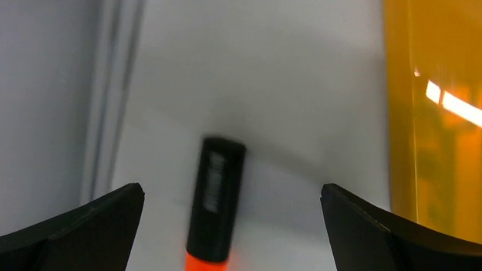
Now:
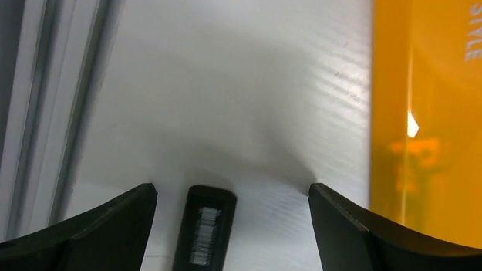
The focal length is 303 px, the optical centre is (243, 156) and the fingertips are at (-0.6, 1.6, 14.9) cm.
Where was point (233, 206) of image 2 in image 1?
[241, 157]
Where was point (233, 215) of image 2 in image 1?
[242, 164]
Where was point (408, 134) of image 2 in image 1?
[426, 95]
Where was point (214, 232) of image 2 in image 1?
[223, 180]
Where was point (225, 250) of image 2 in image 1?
[236, 200]
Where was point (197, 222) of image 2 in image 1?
[208, 170]
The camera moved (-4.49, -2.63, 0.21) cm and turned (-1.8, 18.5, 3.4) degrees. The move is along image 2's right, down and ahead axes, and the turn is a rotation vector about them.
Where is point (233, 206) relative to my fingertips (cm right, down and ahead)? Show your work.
Match in image 1: (241, 157)
Lens distortion: small
Corrected for the turn = (241, 157) rotated by (1.8, -18.5, -3.4) degrees = (139, 150)
Parallax in x = 139 - 233 = -94 px
Pixels from centre = 139 - 243 = -104 px
Depth = (focal length * move right - pixels from centre * move ahead) / parallax = (303 * (-4.49) - (-104) * 0.21) / (-94) = (-1360.47 - (-21.84)) / (-94) = -1338.63 / (-94) = 14.2 cm
Right of the camera = (x - centre x) * depth / focal length = (233 - 243) * 14.2 / 303 = -0.5 cm
Down from the camera = (y - centre y) * depth / focal length = (206 - 156) * 14.2 / 303 = 2.3 cm
Offset = (right, down, depth) - fingertips = (-0.5, 2.3, 14.2) - (-0.6, 1.6, 14.9) = (0.1, 0.7, -0.7) cm
If I closed now, would that point be between the fingertips? yes
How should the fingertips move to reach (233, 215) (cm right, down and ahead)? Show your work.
Match in image 1: (242, 164)
Lens distortion: small
Corrected for the turn = (242, 164) rotated by (1.8, -18.5, -3.4) degrees = (141, 158)
Parallax in x = 141 - 233 = -92 px
Pixels from centre = 141 - 243 = -102 px
Depth = (focal length * move right - pixels from centre * move ahead) / parallax = (303 * (-4.49) - (-102) * 0.21) / (-92) = (-1360.47 - (-21.42)) / (-92) = -1339.05 / (-92) = 14.6 cm
Right of the camera = (x - centre x) * depth / focal length = (233 - 243) * 14.6 / 303 = -0.5 cm
Down from the camera = (y - centre y) * depth / focal length = (215 - 156) * 14.6 / 303 = 2.8 cm
Offset = (right, down, depth) - fingertips = (-0.5, 2.8, 14.6) - (-0.6, 1.6, 14.9) = (0.1, 1.2, -0.3) cm
If I closed now, would that point be between the fingertips? yes
